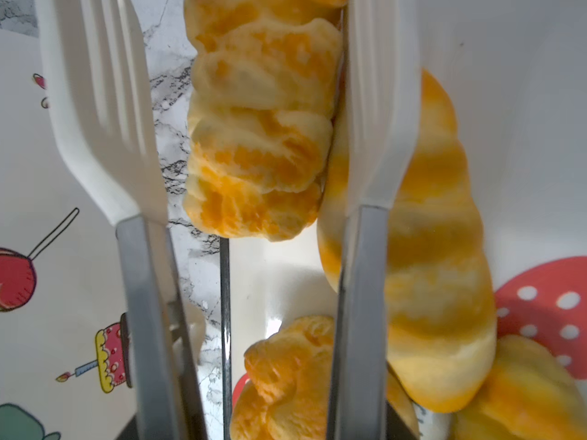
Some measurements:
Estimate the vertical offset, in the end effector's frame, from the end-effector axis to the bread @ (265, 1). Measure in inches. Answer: 3.9 up
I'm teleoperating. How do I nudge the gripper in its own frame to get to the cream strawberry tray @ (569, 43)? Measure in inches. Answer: 4.1 right / 3.5 up / 2.1 forward
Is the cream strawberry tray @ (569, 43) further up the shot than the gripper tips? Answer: yes
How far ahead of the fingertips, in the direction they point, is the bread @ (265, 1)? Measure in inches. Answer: 2.3
